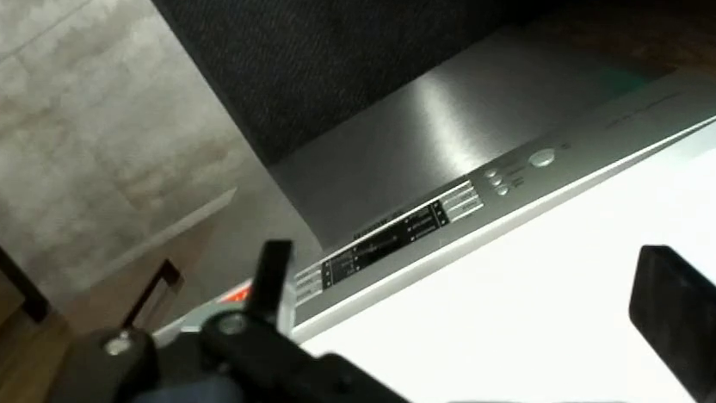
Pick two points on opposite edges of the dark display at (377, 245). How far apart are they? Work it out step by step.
Actual span: about 11.8 cm
Endpoints: (322, 275), (443, 210)
Span in pixels = sqrt((443 - 322)^2 + (275 - 210)^2) = 137 px
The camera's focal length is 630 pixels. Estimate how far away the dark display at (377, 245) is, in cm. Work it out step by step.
Distance from the camera = focal length * actual span / span in pixels = 630 * 11.8 / 137 = 54.3 cm
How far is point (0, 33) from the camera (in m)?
1.386
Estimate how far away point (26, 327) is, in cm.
146.2
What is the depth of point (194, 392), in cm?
11.1
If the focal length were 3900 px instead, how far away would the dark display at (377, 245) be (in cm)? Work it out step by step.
Distance from the camera = focal length * actual span / span in pixels = 3900 * 11.8 / 137 = 335.9 cm
